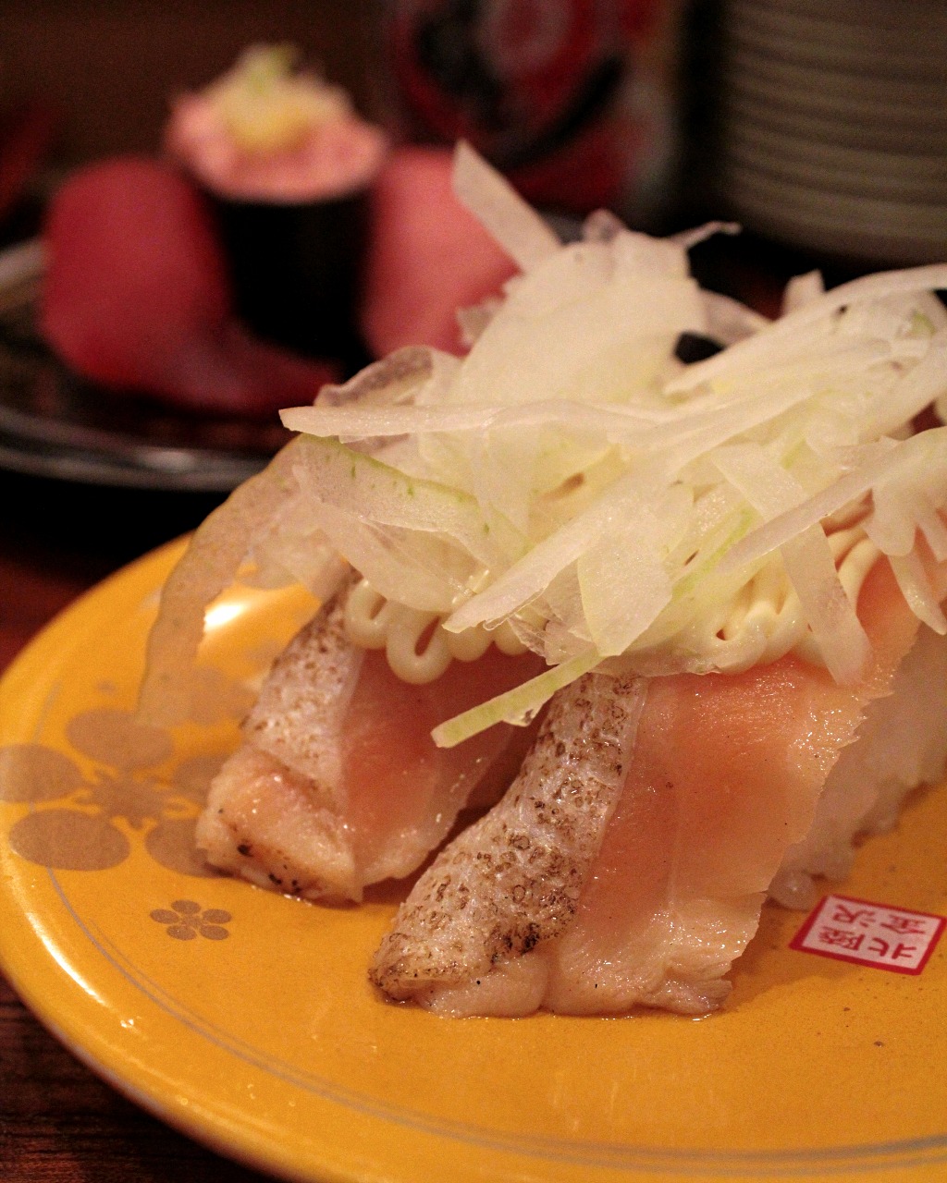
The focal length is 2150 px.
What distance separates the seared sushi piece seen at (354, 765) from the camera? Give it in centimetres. 21.1cm.
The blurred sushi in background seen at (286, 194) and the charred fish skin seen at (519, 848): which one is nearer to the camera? The charred fish skin.
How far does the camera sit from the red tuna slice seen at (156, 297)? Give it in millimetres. 346mm.
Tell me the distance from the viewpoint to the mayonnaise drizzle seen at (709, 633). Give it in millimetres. 199mm.
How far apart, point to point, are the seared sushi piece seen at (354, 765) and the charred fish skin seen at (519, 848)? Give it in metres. 0.022m.
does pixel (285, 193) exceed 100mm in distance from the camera Yes.
